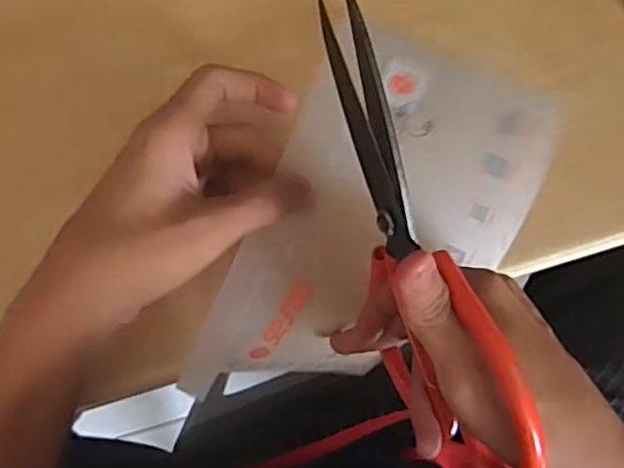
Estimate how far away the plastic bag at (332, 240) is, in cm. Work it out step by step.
Opposite edges: (382, 31), (228, 375)
True size: about 19.3 cm
Size in pixels = sqrt((382 - 228)^2 + (375 - 31)^2) = 377 px
Focal length: about 680 px
Distance = focal length * true size / size in pixels = 680 * 19.3 / 377 = 34.8 cm
